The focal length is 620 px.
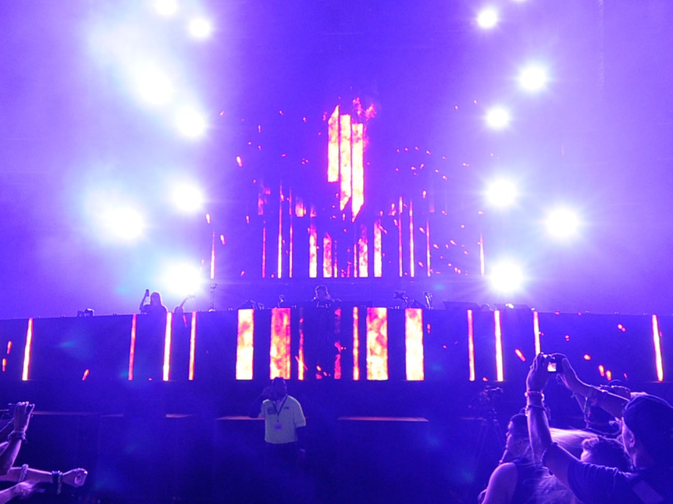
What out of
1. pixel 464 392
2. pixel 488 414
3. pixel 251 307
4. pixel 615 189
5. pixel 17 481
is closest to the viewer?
pixel 17 481

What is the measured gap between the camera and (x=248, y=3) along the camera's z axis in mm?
19766

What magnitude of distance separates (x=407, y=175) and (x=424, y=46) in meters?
3.99

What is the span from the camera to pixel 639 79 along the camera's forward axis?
19208 millimetres

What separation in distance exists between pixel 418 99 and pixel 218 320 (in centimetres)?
1079

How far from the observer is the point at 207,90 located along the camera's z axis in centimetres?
2064

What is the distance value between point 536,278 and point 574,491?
56.9 ft

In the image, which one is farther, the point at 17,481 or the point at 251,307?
the point at 251,307

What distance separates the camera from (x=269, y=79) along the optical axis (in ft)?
67.0

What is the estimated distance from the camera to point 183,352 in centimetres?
1314

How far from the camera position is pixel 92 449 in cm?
1165

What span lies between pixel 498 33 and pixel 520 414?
55.5 ft

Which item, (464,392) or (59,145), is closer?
(464,392)

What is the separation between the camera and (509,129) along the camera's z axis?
66.3 ft

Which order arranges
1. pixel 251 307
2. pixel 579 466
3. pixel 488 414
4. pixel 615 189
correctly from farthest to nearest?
pixel 615 189 > pixel 251 307 > pixel 488 414 > pixel 579 466

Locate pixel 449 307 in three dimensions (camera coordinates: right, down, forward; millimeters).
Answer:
(2413, 1224, 13629)

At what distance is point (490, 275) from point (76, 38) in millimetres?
15166

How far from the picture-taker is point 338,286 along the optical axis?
19.8 m

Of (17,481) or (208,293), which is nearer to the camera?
(17,481)

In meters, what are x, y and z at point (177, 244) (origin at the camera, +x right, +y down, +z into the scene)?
(-5.48, -0.23, 21.12)

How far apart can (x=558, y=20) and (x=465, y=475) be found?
14126 mm

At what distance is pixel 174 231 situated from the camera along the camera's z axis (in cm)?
2121

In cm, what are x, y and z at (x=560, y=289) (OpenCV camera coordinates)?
(694, 119, 1979)
